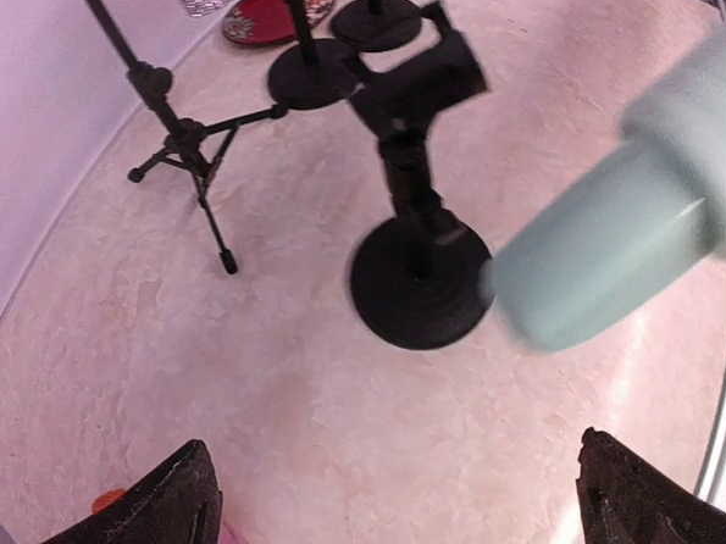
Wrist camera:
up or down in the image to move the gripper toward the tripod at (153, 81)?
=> up
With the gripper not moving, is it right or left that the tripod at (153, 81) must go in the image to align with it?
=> right
